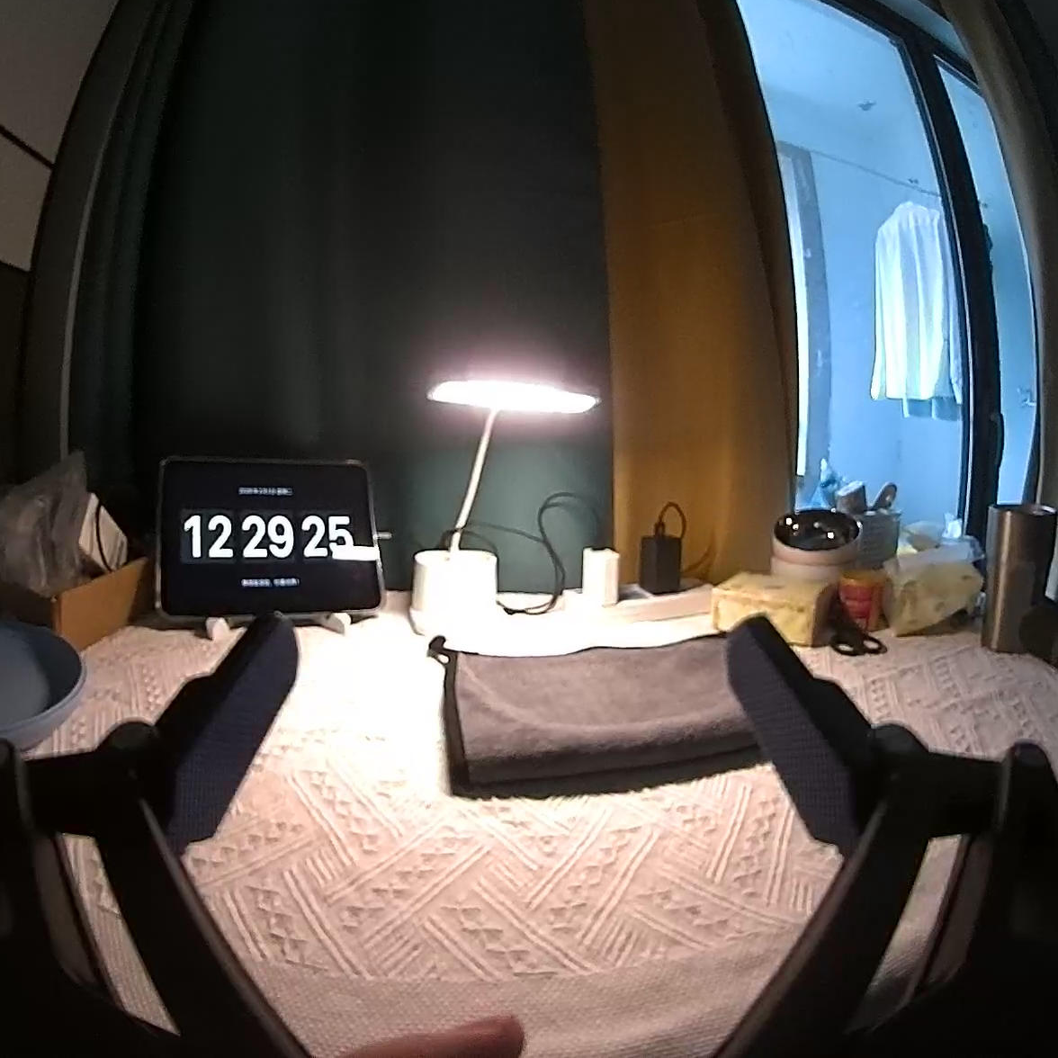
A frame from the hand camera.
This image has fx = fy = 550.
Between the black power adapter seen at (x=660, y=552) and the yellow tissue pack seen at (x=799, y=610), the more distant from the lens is the black power adapter.
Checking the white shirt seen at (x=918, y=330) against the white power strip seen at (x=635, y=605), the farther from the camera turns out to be the white shirt.
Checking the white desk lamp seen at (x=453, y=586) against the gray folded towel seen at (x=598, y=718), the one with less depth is the gray folded towel.
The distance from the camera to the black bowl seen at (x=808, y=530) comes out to twenty-five inches.
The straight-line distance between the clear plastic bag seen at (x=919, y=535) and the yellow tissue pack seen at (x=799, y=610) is twelve inches.
